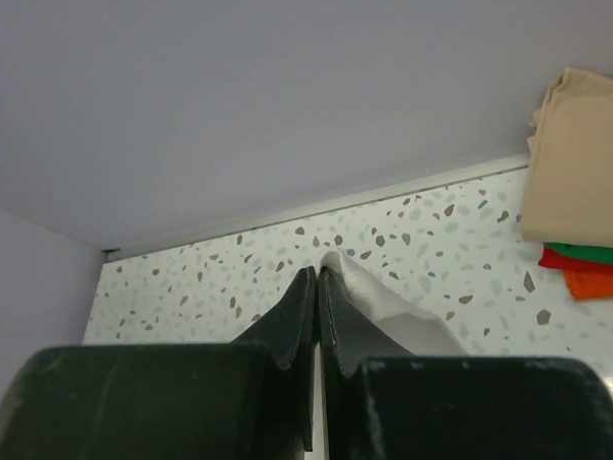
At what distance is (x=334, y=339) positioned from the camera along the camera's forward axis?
82 mm

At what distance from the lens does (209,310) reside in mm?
710

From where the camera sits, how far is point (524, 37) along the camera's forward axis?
0.41 metres

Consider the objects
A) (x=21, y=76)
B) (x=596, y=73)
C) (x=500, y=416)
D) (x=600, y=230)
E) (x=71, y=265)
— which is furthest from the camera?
(x=71, y=265)

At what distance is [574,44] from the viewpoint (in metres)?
0.41

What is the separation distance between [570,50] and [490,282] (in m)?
0.28

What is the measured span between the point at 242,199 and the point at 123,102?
26.0cm

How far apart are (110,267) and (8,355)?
24.0 cm

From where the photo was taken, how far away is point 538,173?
1.479 ft

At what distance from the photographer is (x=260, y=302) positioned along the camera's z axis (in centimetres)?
66.7

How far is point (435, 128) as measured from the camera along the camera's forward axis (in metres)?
0.54

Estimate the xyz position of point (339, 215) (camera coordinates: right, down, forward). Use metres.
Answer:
(0.055, -0.024, 0.664)

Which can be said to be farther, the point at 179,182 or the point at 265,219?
the point at 265,219

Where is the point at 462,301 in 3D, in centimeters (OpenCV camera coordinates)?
(20.4, 9.3, 51.5)

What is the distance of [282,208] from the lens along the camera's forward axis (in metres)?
0.72

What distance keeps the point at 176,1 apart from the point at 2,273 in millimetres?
659

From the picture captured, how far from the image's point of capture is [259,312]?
0.66 meters

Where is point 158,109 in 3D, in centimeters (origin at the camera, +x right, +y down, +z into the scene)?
(-19.2, -15.7, 52.3)

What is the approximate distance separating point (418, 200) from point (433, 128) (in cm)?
11.6

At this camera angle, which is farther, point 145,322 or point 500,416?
point 145,322

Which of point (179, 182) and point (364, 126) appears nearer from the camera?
point (364, 126)

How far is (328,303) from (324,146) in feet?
1.62

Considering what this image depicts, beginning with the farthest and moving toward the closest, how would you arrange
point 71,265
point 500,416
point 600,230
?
point 71,265, point 600,230, point 500,416
